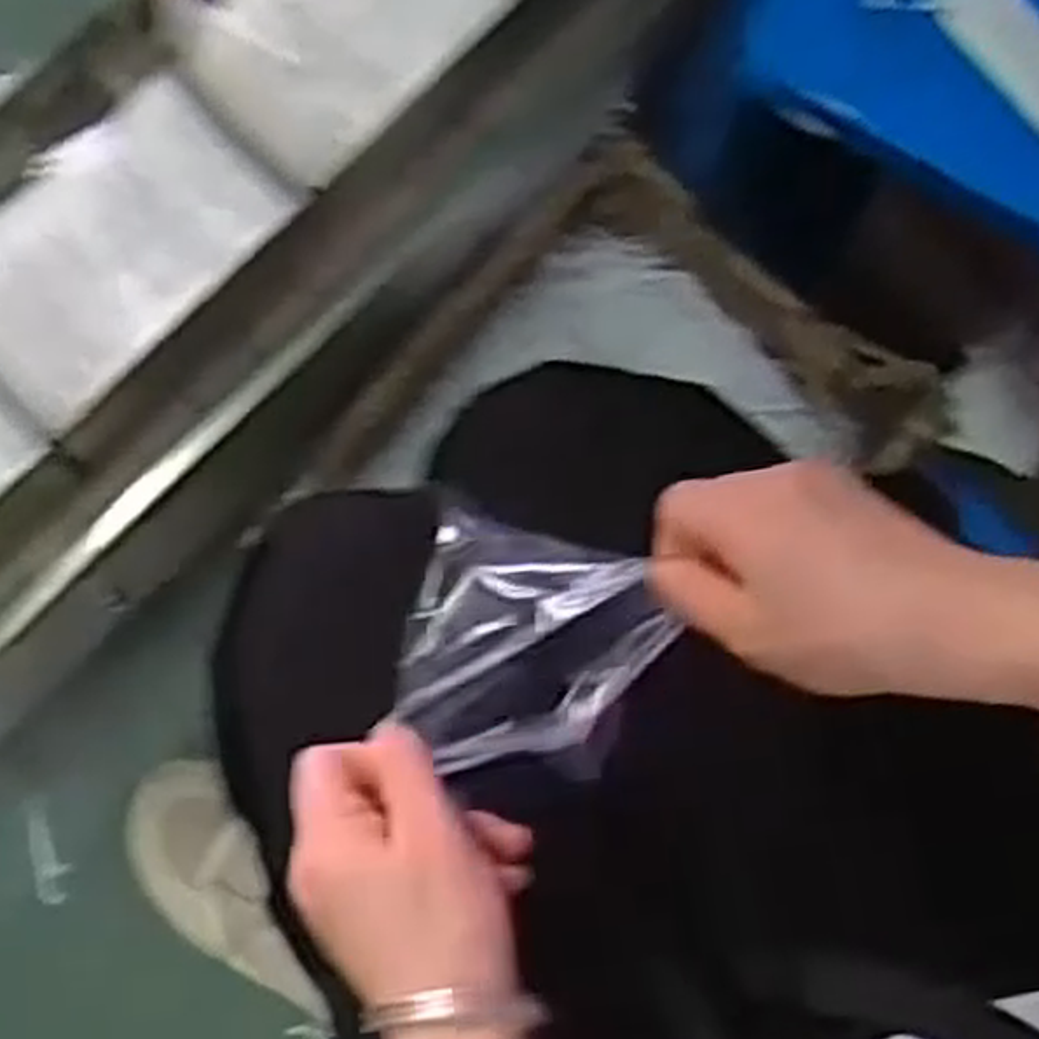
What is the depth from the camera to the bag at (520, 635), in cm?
51.2
